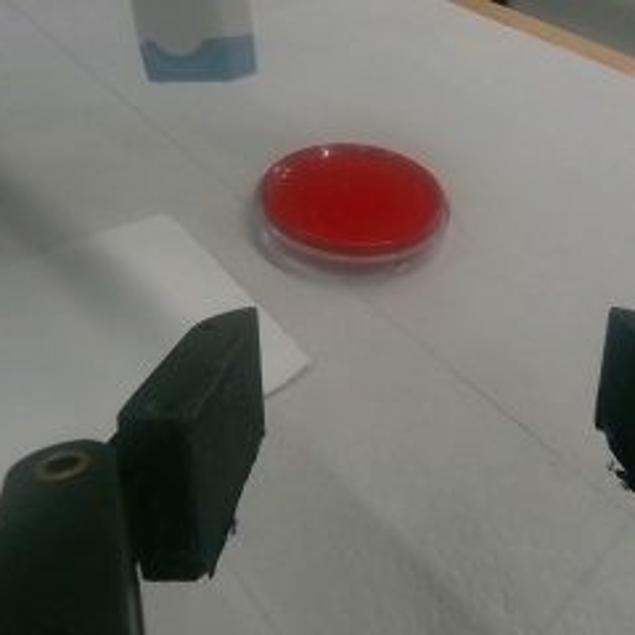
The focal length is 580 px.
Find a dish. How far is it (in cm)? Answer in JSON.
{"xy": [350, 202], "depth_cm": 23.4}
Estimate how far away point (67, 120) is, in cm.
28.4
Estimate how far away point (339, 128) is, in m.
0.304
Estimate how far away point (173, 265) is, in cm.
21.6
